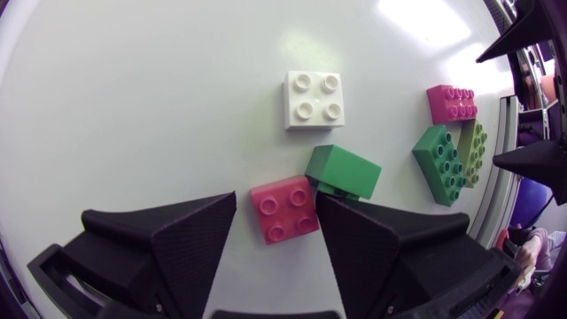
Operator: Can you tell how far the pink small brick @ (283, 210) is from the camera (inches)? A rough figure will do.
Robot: 4 in
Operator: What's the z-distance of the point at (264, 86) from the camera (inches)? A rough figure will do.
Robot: 5 in
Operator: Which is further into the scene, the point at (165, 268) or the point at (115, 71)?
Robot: the point at (115, 71)
